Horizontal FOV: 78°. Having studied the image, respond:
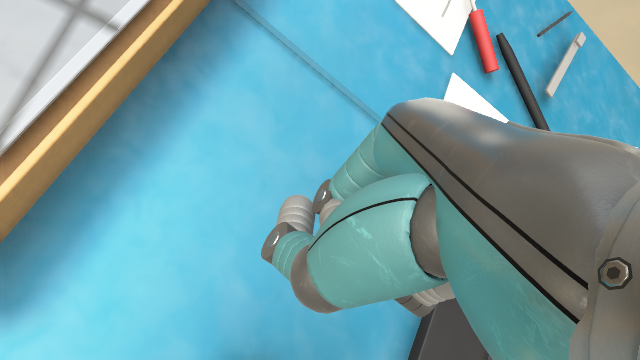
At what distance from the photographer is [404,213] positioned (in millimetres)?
89

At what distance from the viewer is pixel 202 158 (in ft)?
1.200

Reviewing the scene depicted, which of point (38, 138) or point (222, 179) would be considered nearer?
point (38, 138)

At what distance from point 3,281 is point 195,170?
0.159 m

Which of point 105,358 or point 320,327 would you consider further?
point 320,327

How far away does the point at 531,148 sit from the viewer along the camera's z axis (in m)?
0.072

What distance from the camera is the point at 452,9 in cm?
57.5

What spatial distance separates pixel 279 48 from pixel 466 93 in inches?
11.09

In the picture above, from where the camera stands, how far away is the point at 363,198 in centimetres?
9.9

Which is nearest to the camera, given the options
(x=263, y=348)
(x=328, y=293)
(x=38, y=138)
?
(x=328, y=293)

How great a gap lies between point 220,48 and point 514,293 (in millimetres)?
387

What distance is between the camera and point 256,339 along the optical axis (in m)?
0.359

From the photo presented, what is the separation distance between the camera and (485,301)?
6.7 cm

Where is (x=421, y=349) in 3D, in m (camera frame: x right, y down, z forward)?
(0.109, 0.182, 0.424)

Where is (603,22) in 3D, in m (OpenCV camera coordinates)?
(1.051, -0.584, 1.463)

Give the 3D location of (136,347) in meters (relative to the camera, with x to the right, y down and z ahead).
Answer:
(-0.146, 0.133, 0.313)

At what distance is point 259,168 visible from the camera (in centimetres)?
39.1

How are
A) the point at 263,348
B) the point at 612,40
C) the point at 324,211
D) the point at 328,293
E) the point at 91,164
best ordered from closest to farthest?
the point at 328,293, the point at 324,211, the point at 91,164, the point at 263,348, the point at 612,40

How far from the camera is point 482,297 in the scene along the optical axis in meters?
0.068

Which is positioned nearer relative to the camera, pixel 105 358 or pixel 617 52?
pixel 105 358

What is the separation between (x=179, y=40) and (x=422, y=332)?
0.395 meters

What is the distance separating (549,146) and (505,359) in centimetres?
3.8

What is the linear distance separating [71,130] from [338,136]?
0.855 feet
